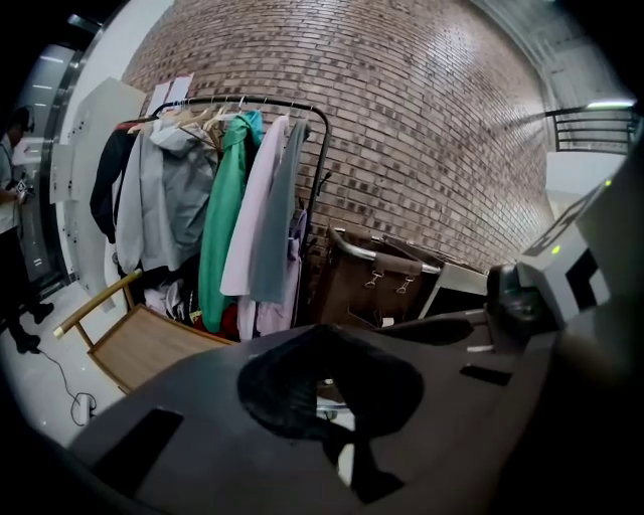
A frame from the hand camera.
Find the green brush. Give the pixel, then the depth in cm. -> not in frame
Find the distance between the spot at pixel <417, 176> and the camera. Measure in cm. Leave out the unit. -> 76.2
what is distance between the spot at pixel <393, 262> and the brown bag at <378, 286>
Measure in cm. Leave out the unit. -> 8.4
